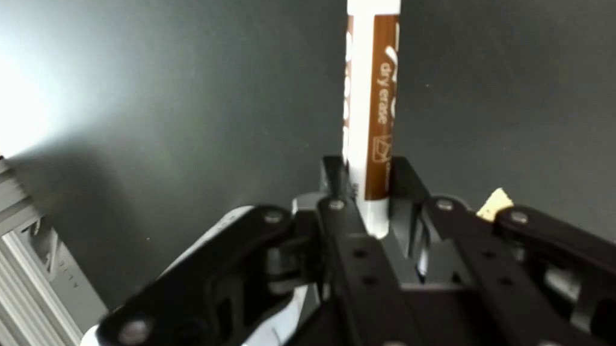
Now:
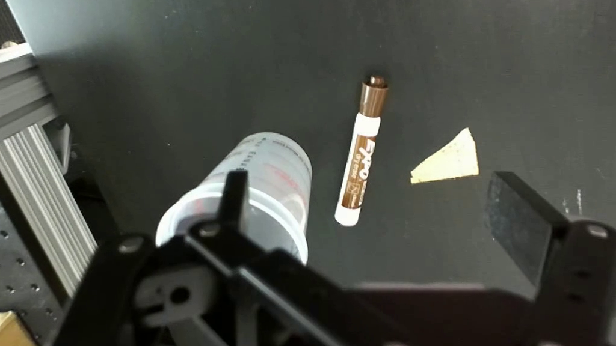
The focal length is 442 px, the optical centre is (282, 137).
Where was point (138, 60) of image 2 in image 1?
[98, 151]
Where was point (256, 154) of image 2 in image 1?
hidden
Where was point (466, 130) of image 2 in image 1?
[499, 190]
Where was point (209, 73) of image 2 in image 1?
[169, 155]
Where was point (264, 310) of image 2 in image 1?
on the gripper
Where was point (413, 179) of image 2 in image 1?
hidden
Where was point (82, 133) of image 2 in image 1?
[66, 233]
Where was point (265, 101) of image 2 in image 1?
[236, 180]
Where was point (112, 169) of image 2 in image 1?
[101, 269]
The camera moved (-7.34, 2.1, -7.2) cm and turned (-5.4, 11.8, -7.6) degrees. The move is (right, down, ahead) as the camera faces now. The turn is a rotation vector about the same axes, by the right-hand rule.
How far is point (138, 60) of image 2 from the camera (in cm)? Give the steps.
Same point in image 1: (98, 151)
Lens distortion: small
Corrected for the turn = (98, 151) rotated by (5.4, -11.8, 7.6) degrees = (-19, 74)
Parallax in x = -19 - 138 = -157 px
Pixels from centre = -19 - 282 = -301 px
Depth = (focal length · move right - pixels from centre · move ahead) / parallax = (442 · (-7.34) - (-301) · (-7.2)) / (-157) = (-3244.28 - 2167.2) / (-157) = -5411.48 / (-157) = 34.5 cm
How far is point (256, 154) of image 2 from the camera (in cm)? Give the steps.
Same point in image 1: hidden, so can't triangulate
Depth ≈ 30.6 cm
